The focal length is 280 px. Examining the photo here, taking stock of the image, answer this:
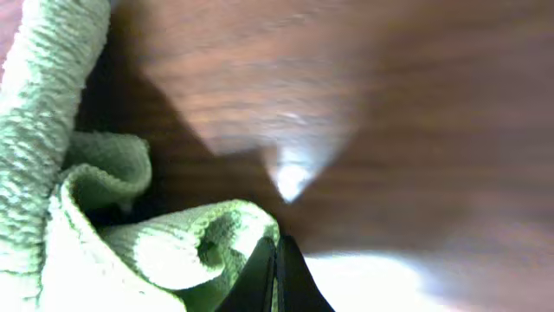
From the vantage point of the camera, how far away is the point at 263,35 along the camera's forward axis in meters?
0.079

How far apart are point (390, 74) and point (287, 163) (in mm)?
38

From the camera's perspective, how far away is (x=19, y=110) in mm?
83

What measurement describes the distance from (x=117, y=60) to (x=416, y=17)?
10.3 centimetres

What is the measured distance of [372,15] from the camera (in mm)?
66

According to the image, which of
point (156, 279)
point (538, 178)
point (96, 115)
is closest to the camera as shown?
point (538, 178)

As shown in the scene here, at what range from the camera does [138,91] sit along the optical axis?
106 mm

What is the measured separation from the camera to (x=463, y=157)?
0.066 metres

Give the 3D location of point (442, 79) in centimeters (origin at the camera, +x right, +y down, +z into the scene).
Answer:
(3.8, -1.7, 6.3)

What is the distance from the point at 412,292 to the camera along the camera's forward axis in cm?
8.0

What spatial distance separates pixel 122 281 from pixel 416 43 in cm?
10.1

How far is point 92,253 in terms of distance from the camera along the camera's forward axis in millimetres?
82

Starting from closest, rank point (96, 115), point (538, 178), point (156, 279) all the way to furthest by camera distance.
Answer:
point (538, 178)
point (156, 279)
point (96, 115)

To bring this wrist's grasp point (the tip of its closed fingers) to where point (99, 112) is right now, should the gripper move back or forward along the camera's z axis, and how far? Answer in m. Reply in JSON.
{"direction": "forward", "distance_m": 0.025}

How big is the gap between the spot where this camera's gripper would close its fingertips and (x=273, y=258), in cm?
1.9

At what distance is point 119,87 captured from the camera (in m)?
0.110

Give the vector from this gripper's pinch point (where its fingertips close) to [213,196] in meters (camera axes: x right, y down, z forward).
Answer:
(-0.022, -0.020, 0.009)

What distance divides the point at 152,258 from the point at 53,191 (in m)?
0.038

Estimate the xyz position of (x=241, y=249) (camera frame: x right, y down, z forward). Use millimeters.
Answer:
(-11, 32, 95)

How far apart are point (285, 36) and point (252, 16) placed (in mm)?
12

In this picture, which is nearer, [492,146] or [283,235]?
[492,146]

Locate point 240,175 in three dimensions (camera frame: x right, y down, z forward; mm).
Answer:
(-12, 7, 96)

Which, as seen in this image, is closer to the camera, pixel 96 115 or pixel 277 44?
pixel 277 44

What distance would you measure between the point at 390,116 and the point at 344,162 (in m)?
0.017

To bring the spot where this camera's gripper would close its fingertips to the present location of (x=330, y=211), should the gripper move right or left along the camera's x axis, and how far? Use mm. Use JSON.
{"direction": "right", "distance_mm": 17}

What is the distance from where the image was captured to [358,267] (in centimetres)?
8.5

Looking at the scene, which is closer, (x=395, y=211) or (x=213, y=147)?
(x=395, y=211)
